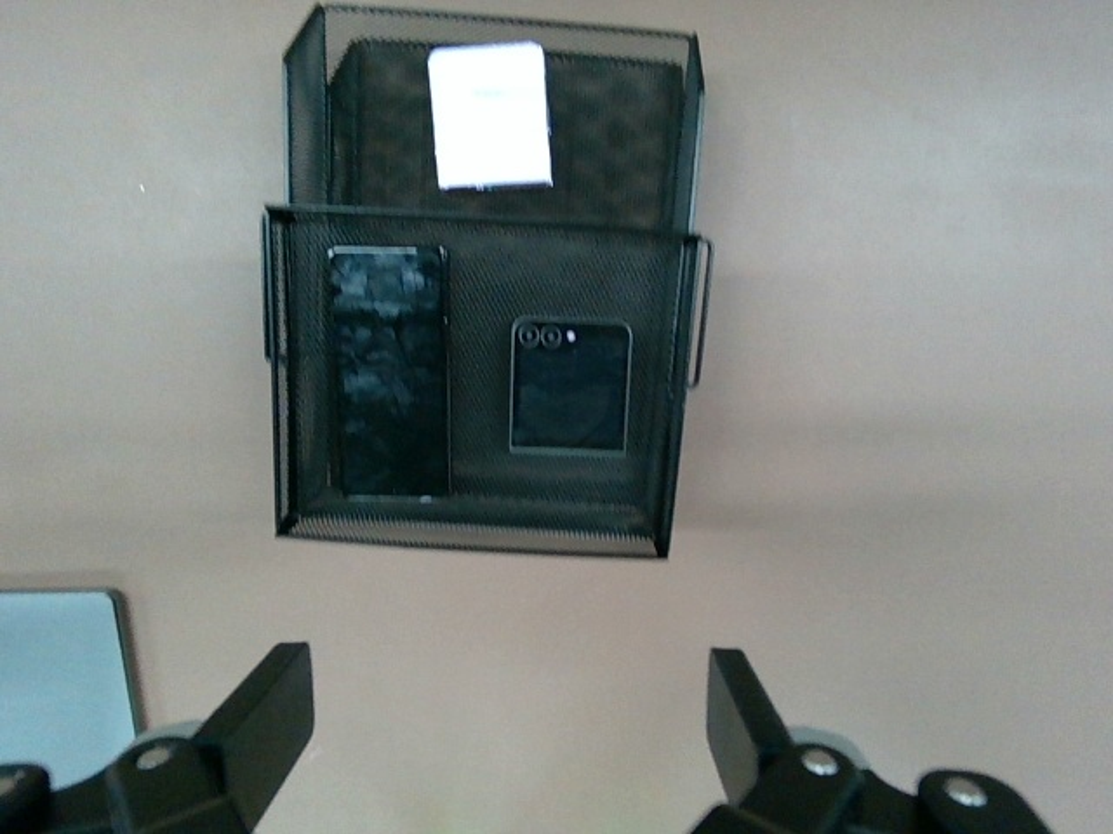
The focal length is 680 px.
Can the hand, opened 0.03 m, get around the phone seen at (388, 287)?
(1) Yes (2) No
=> (2) No
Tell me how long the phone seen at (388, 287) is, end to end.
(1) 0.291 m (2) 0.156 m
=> (2) 0.156 m
